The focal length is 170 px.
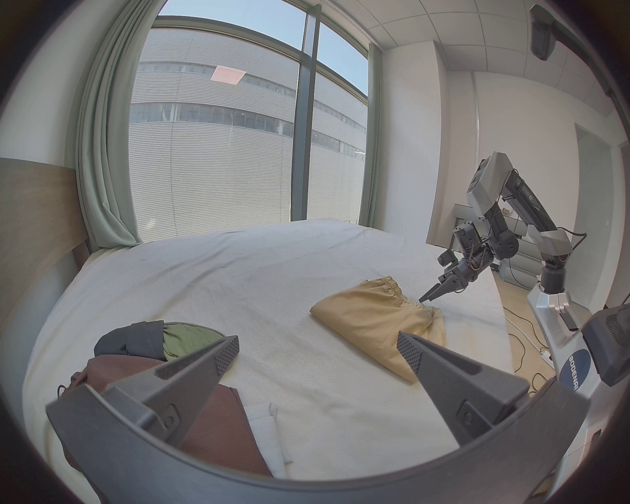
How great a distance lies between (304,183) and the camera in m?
1.450

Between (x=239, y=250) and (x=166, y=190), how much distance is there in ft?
2.276

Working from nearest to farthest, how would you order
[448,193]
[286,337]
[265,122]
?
[286,337], [265,122], [448,193]

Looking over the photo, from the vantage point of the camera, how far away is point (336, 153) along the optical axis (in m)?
1.681

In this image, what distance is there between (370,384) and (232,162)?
4.612 ft

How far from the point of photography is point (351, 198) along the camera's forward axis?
2053 millimetres

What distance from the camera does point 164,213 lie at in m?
0.842

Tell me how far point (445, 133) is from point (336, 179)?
1.538 metres

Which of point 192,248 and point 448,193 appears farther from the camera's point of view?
point 448,193

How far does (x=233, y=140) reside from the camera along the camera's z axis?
3.388ft

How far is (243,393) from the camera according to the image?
19.7cm

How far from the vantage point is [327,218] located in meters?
1.724

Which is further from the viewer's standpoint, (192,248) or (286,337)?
(192,248)

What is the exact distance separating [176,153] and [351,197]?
183.0cm

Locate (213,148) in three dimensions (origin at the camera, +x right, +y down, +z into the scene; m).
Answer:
(-0.698, -0.717, 0.953)

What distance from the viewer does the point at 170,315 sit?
0.303m

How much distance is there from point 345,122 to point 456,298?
2.040m

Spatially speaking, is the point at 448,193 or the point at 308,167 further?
the point at 448,193

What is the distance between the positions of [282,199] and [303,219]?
0.271 m

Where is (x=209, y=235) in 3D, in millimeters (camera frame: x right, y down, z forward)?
(-633, -105, 931)

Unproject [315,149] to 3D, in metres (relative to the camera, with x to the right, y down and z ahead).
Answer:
(0.004, -0.991, 1.486)

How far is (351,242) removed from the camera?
0.952 meters

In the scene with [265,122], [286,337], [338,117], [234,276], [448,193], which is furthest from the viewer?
[448,193]
